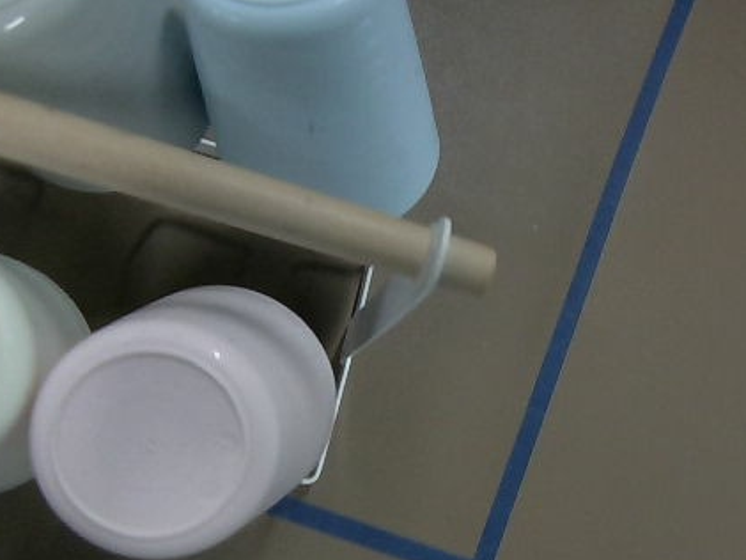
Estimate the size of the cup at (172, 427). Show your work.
True size ≈ 8.6 cm
Edges: (53, 509), (310, 333)
Size in pixels = sqrt((310 - 53)^2 + (509 - 333)^2) = 311 px
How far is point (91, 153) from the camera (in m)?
0.177
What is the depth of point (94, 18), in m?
0.200
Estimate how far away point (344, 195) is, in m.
0.255
